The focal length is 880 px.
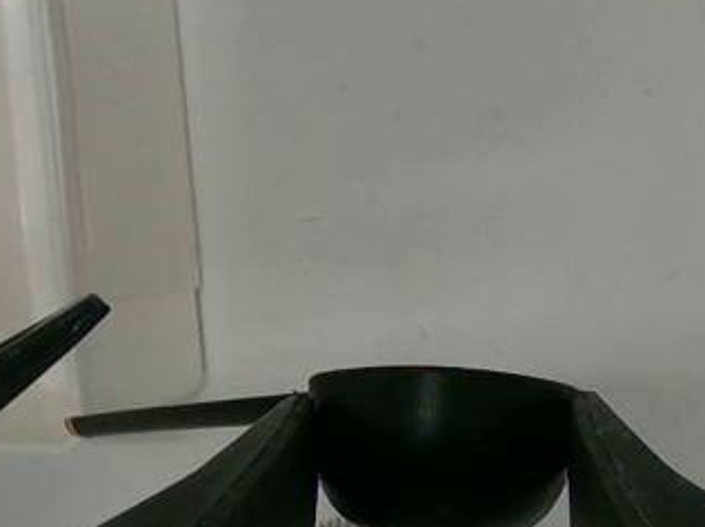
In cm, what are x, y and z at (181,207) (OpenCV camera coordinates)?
(-8.6, -2.8, 46.7)

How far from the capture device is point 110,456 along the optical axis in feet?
1.71

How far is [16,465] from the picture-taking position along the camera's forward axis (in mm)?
565

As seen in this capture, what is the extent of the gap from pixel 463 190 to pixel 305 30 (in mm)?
115

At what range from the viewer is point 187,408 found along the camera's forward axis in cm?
48.0

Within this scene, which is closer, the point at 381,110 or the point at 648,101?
the point at 648,101

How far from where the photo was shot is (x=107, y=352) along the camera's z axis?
416 mm

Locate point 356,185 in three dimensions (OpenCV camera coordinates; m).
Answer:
(0.003, -0.036, 0.420)

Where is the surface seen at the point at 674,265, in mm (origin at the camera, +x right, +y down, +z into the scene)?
(129, 1, 339)

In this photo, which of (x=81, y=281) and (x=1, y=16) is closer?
(x=81, y=281)

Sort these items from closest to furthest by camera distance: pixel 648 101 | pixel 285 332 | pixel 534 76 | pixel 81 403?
pixel 648 101 → pixel 534 76 → pixel 81 403 → pixel 285 332

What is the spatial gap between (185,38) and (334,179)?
0.388 feet

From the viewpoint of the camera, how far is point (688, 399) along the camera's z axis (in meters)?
0.34

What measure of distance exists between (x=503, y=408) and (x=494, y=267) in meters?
0.25

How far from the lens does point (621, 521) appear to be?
0.09 m

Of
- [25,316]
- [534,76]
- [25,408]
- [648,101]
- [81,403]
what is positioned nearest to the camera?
[648,101]

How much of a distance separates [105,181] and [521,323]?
0.660ft

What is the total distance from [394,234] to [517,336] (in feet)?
0.25

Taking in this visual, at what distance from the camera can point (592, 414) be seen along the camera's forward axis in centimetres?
12.6

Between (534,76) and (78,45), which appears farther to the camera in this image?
(78,45)

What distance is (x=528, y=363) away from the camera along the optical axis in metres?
0.38

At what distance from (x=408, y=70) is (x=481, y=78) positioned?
3.7 cm

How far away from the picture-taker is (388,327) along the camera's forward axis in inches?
16.27
